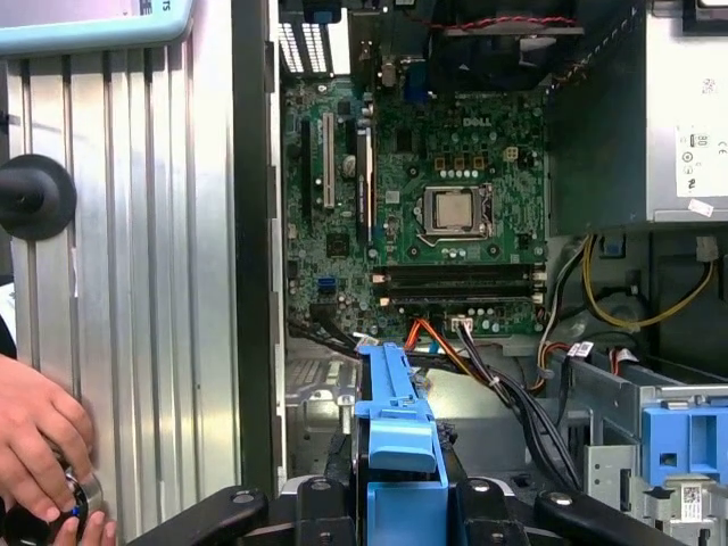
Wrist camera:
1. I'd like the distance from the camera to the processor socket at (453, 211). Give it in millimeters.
418 millimeters.
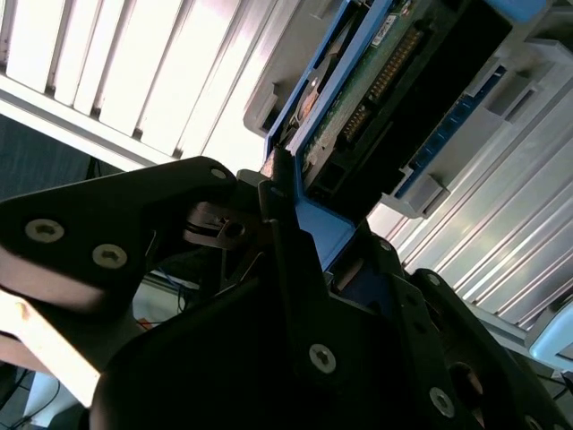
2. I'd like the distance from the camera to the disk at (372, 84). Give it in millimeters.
111 millimeters.
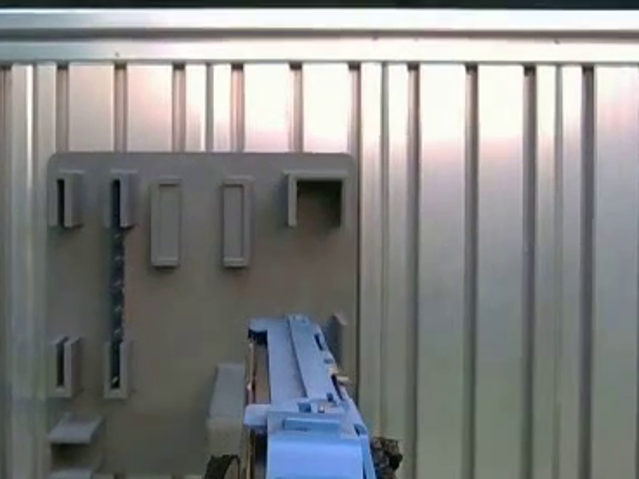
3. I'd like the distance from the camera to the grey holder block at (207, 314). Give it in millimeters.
457 millimeters.
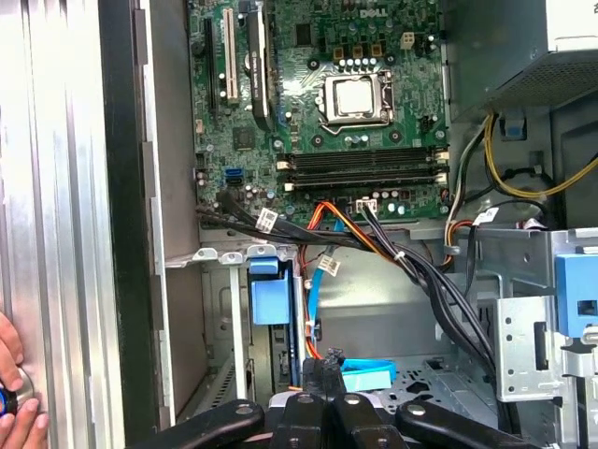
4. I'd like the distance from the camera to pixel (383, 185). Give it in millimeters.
353 millimeters.
